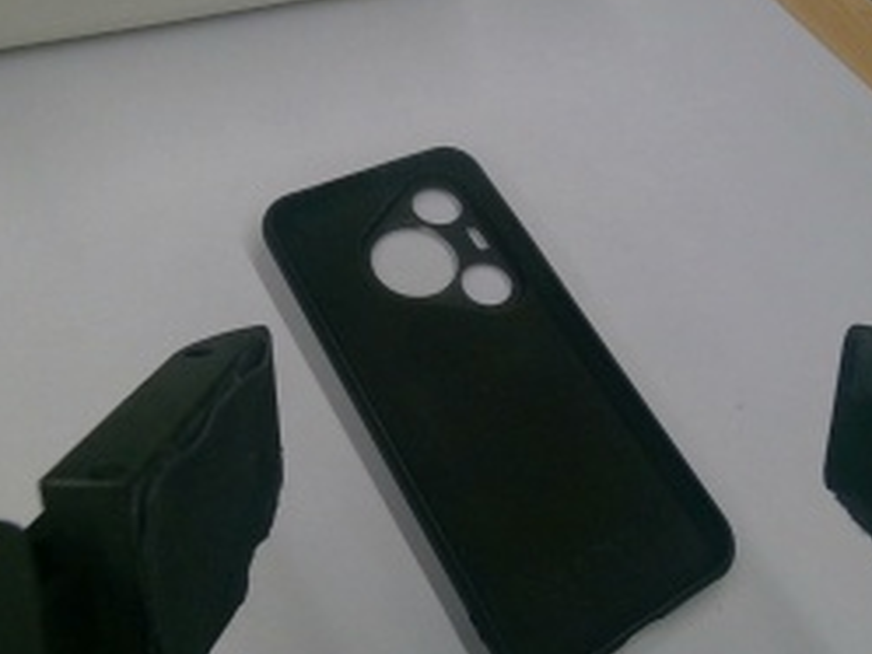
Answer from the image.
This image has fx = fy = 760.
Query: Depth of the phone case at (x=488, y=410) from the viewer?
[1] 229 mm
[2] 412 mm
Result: 1
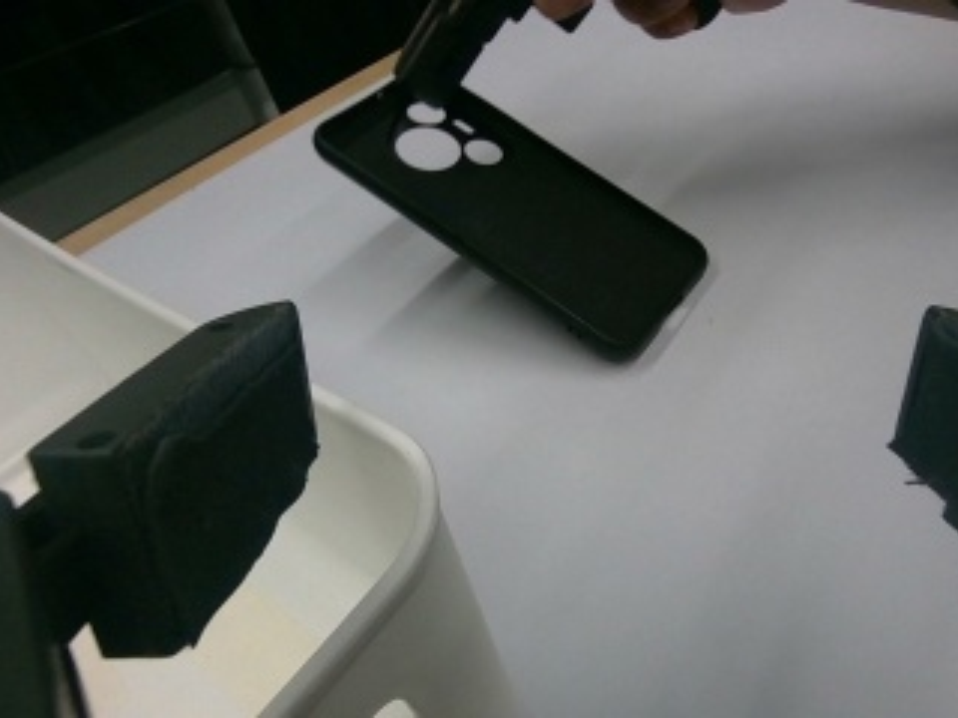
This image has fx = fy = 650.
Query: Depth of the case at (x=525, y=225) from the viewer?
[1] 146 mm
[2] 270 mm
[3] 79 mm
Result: 2
